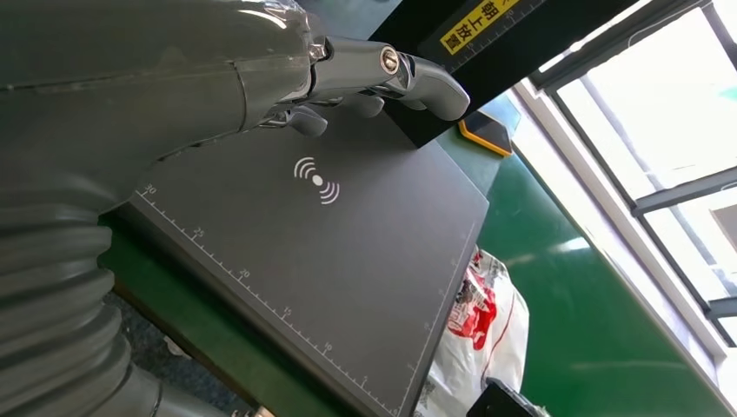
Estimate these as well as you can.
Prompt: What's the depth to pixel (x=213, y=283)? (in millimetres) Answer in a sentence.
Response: The range from the camera to pixel (x=213, y=283) is 278 mm.

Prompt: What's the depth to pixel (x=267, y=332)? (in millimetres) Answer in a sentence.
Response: The range from the camera to pixel (x=267, y=332) is 287 mm.

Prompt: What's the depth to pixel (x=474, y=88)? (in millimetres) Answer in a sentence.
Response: The range from the camera to pixel (x=474, y=88) is 416 mm.

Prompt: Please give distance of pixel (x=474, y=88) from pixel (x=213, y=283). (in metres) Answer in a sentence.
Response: Pixel (x=213, y=283) lies at a distance from pixel (x=474, y=88) of about 0.330 m.

